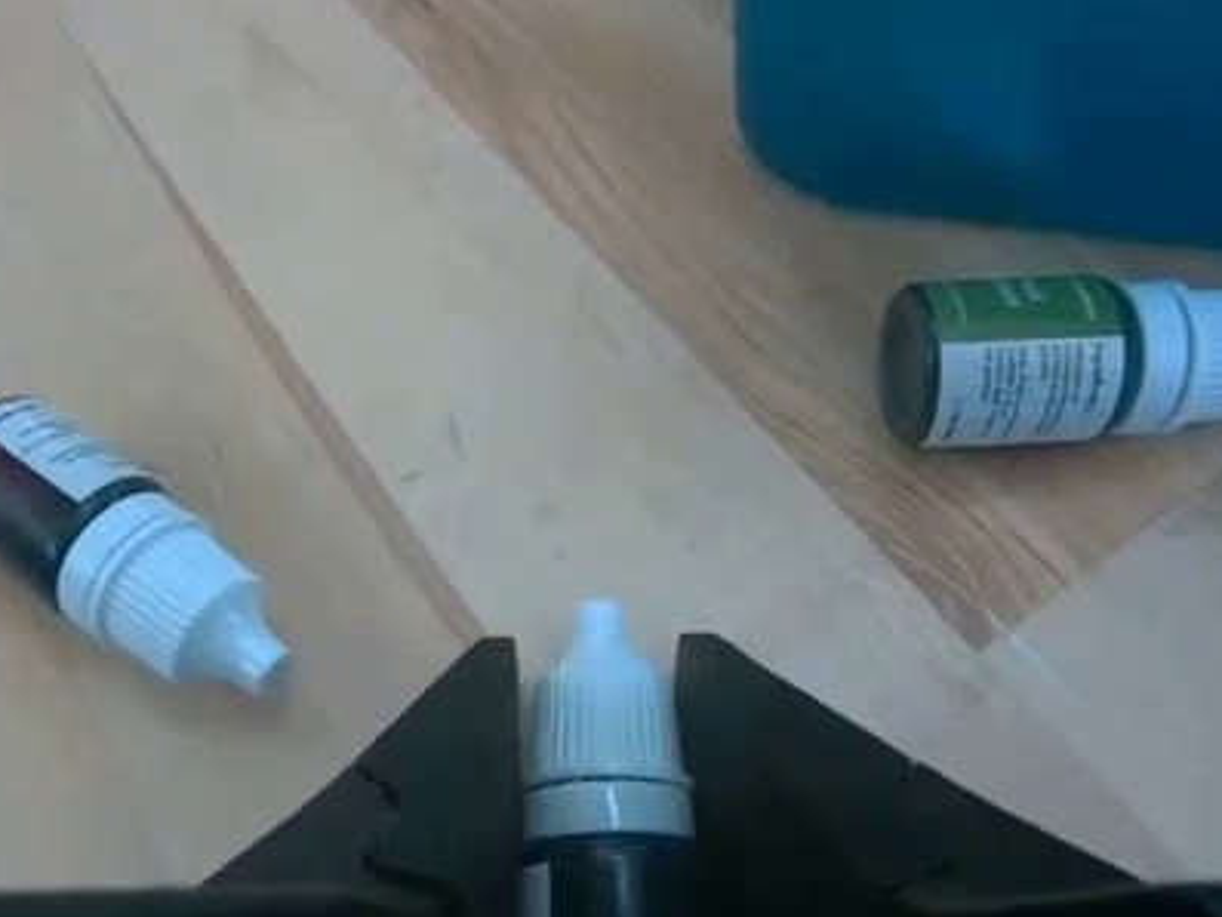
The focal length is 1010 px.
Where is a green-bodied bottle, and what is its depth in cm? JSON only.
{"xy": [1100, 358], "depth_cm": 10.7}
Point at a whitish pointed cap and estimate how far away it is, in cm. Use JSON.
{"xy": [574, 764], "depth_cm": 8.9}
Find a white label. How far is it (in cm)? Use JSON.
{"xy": [63, 450], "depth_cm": 11.4}
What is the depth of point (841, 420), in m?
0.124
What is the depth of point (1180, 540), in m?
0.113
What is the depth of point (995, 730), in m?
0.106
